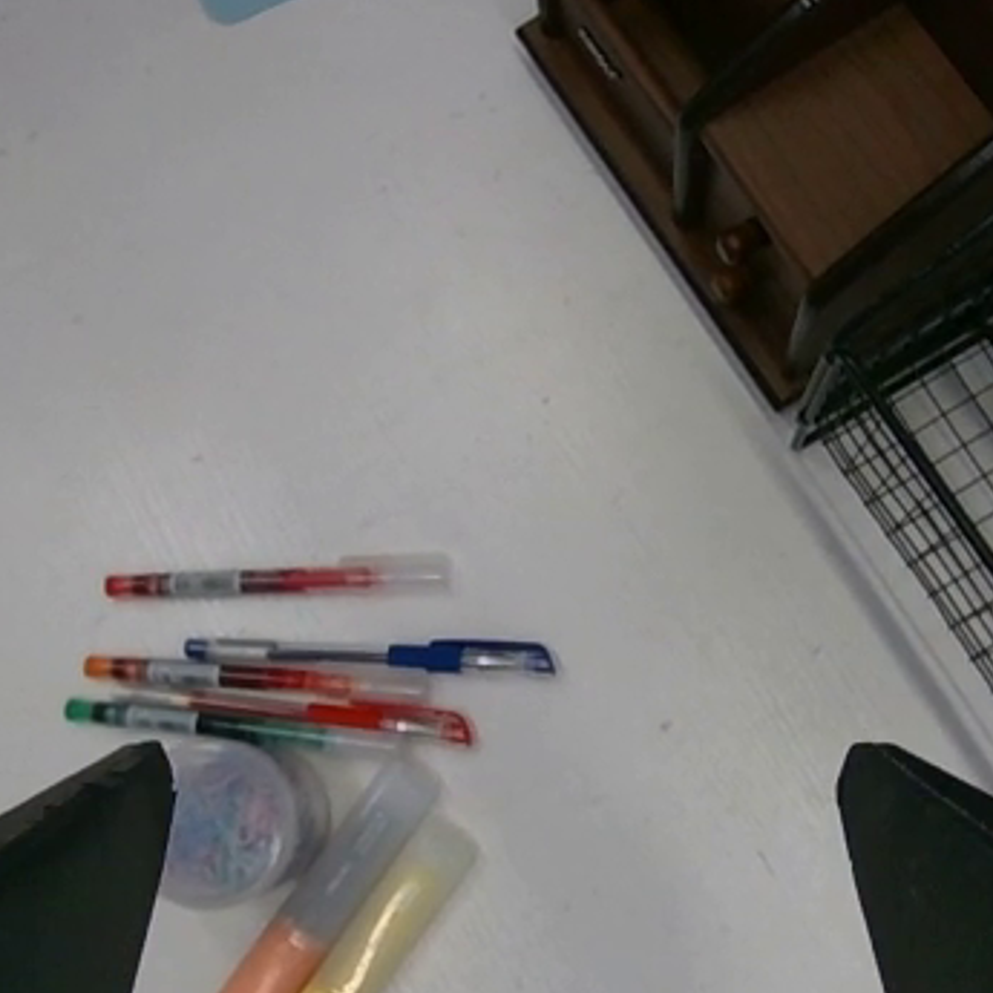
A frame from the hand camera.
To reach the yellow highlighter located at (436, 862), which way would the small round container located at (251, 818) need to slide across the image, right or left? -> right
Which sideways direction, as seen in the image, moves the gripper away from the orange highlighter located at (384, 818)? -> right
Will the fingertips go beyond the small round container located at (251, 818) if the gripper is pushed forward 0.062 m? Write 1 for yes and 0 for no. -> 0
